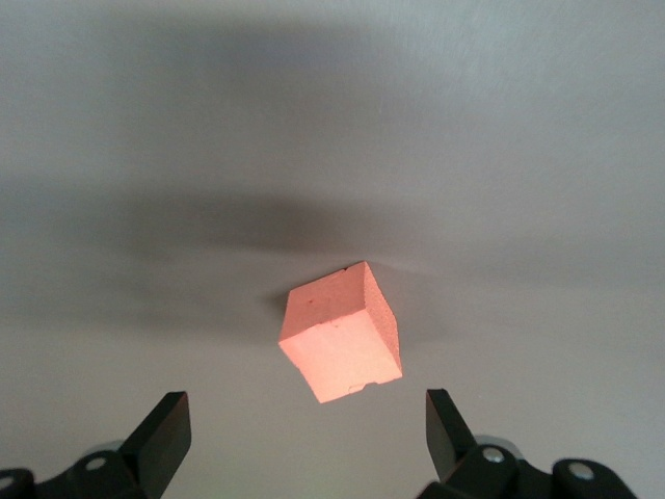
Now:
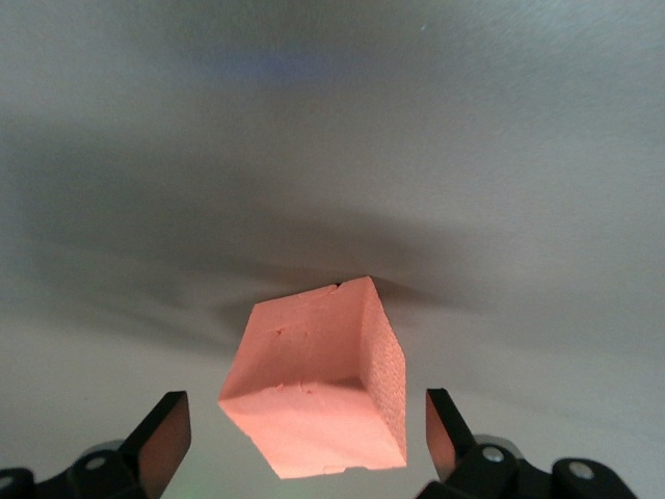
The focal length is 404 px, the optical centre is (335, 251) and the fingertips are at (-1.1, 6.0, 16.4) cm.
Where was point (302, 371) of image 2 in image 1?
[330, 317]
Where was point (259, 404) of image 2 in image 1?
[304, 340]
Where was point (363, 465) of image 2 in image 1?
[374, 381]
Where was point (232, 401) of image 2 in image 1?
[287, 340]
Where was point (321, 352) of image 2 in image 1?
[340, 304]
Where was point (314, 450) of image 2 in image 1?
[341, 372]
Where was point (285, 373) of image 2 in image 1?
[319, 319]
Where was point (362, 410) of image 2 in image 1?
[370, 335]
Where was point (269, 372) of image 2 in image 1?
[309, 321]
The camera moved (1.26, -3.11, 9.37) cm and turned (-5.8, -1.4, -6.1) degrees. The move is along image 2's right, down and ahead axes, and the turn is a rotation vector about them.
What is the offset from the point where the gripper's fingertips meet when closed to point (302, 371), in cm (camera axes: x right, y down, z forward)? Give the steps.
Same point in image 1: (330, 317)
Lens distortion: small
Corrected for the turn = (330, 317) rotated by (5.8, 1.4, 6.1) degrees = (335, 275)
Parallax in y = 275 − 371 = -96 px
Pixels from centre = 275 − 251 = 24 px
Depth = (focal length × move down − pixels from centre × move ahead) / parallax = (404 × (-3.11) − 24 × 9.37) / (-96) = (-1256.44 − 224.88) / (-96) = -1481.32 / (-96) = 15.4 cm
Right of the camera = (x − centre x) × depth / focal length = (302 − 335) × 15.4 / 404 = -1.3 cm
Down from the camera = (y − centre y) × depth / focal length = (371 − 251) × 15.4 / 404 = 4.6 cm
Offset = (right, down, depth) − fingertips = (-1.3, 4.6, 15.4) − (-1.1, 6.0, 16.4) = (-0.2, -1.4, -1.0) cm
Between the fingers? maybe
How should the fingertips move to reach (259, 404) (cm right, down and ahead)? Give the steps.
Same point in image 1: (304, 340)
Lens distortion: small
Corrected for the turn = (304, 340) rotated by (5.8, 1.4, 6.1) degrees = (307, 295)
Parallax in y = 295 − 404 = -109 px
Pixels from centre = 295 − 251 = 44 px
Depth = (focal length × move down − pixels from centre × move ahead) / parallax = (404 × (-3.11) − 44 × 9.37) / (-109) = (-1256.44 − 412.28) / (-109) = -1668.72 / (-109) = 15.3 cm
Right of the camera = (x − centre x) × depth / focal length = (259 − 335) × 15.3 / 404 = -2.9 cm
Down from the camera = (y − centre y) × depth / focal length = (404 − 251) × 15.3 / 404 = 5.8 cm
Offset = (right, down, depth) − fingertips = (-2.9, 5.8, 15.3) − (-1.1, 6.0, 16.4) = (-1.8, -0.2, -1.1) cm
Between the fingers? yes
